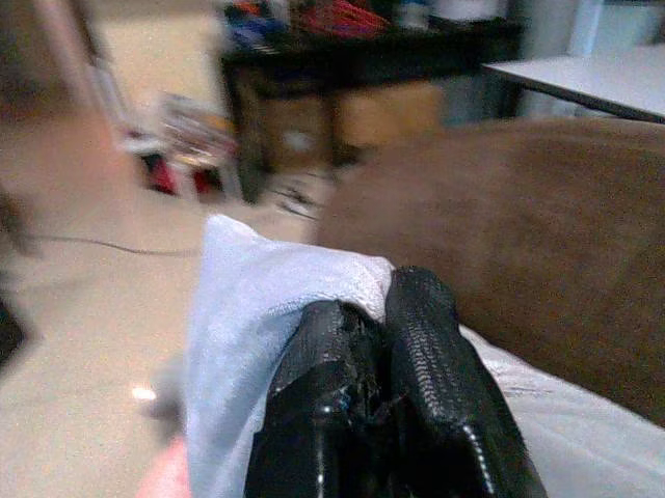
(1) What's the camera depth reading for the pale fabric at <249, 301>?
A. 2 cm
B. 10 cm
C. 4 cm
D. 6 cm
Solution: B. 10 cm
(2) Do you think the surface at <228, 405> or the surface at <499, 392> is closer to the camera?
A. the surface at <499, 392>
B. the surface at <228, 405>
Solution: A. the surface at <499, 392>
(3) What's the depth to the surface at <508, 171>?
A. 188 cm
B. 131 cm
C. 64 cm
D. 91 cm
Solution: C. 64 cm
